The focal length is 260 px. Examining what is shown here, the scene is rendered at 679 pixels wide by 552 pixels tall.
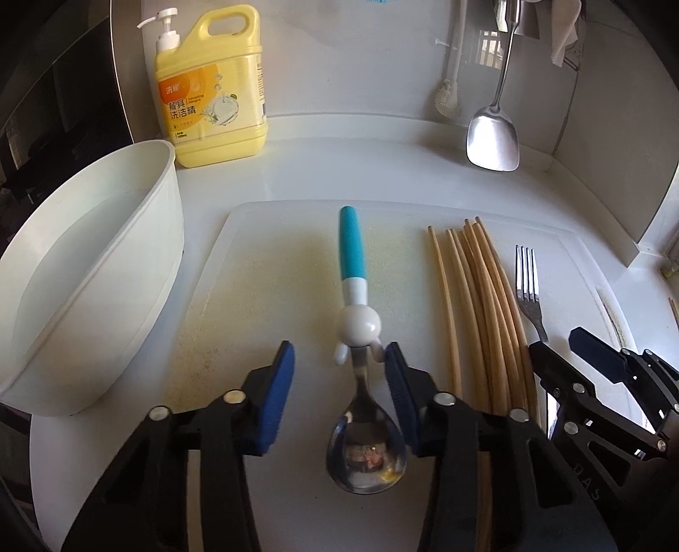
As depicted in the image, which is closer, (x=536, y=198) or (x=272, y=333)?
(x=272, y=333)

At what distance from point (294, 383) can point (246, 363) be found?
2.8 centimetres

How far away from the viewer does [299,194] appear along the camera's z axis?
240 mm

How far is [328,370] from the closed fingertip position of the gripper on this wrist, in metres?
0.012

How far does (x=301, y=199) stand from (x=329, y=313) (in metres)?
0.133

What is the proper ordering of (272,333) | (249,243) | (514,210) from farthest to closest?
(514,210) → (249,243) → (272,333)

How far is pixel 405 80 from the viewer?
286 mm

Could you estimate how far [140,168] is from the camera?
0.201 metres

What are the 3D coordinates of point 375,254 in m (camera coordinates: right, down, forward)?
(0.024, -0.020, 0.175)

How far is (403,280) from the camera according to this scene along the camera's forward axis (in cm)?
16.1

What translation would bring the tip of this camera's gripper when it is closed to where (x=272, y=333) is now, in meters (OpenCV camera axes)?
(-0.036, -0.008, 0.006)

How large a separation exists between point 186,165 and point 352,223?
28.9cm

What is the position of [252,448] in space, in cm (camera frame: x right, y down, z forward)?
(-2.5, 4.7, 6.1)

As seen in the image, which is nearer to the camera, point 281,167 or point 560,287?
point 560,287

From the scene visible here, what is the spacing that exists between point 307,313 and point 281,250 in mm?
55

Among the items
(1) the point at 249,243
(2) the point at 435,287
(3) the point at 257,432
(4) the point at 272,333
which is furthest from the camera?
(1) the point at 249,243

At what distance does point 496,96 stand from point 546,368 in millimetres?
358

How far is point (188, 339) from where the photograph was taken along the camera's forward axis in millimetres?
132

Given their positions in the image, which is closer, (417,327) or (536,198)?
(417,327)

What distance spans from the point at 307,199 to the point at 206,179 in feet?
0.482

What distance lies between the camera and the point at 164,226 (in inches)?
5.24

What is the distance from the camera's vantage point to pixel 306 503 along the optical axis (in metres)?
0.083

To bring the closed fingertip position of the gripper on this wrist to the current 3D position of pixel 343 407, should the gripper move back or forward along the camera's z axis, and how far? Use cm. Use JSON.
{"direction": "back", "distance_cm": 1.8}

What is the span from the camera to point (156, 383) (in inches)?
4.68

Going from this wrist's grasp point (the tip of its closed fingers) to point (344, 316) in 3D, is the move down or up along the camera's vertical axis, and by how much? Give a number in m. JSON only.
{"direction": "up", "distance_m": 0.020}

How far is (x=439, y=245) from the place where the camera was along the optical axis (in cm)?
18.1

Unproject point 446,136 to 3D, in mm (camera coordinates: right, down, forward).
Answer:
(170, -236, 343)
